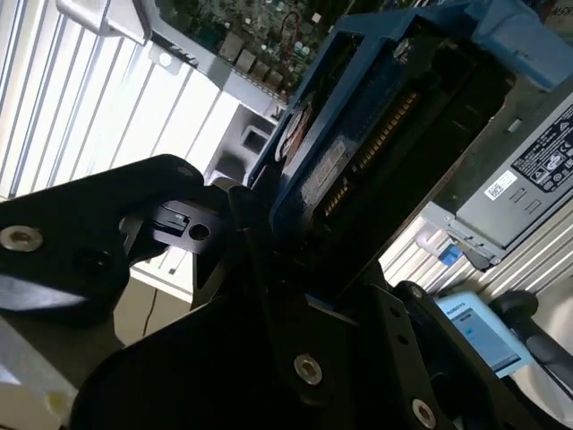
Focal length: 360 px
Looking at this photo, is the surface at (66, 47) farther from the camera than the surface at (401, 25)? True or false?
true
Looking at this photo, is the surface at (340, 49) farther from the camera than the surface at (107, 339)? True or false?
true
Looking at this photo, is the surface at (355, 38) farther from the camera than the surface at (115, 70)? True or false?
false
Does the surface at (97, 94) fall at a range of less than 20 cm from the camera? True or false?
false
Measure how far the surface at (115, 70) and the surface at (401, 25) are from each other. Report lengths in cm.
approximately 40.2 cm
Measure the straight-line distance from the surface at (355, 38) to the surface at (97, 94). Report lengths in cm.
approximately 38.9 cm
